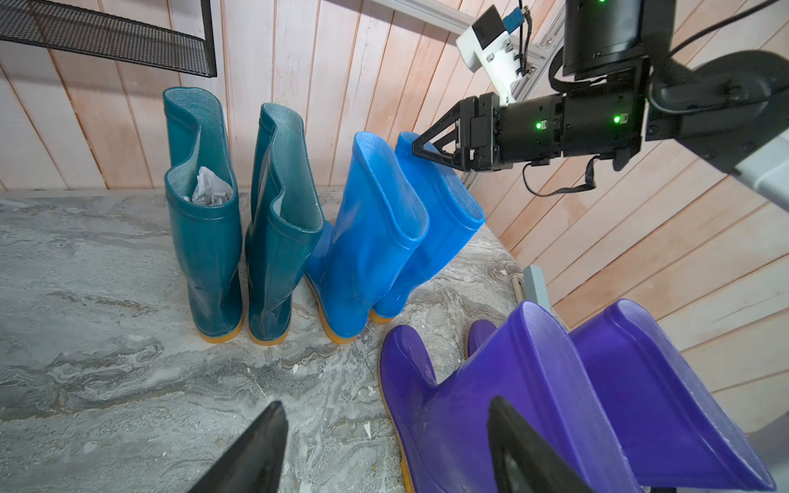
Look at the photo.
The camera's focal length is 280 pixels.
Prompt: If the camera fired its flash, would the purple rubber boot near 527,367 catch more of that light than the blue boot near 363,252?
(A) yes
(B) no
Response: (A) yes

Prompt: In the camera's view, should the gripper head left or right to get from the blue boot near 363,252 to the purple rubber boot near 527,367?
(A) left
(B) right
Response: (B) right

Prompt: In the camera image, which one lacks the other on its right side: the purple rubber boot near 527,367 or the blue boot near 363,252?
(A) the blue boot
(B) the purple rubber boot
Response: (B) the purple rubber boot

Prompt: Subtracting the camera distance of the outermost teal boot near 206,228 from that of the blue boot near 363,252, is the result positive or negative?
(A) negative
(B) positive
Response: (B) positive

